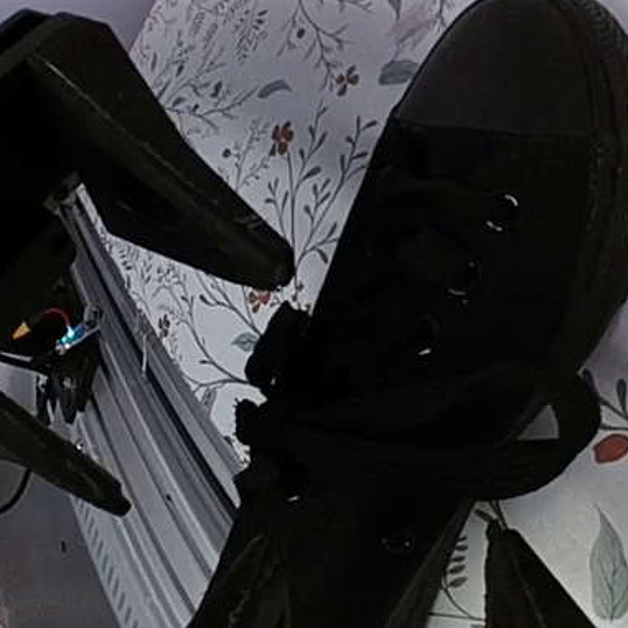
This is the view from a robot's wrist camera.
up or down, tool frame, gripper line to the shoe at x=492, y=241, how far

Up by 41 millimeters

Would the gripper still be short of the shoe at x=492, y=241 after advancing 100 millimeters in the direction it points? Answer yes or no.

No

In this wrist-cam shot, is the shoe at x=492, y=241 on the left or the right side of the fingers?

Right

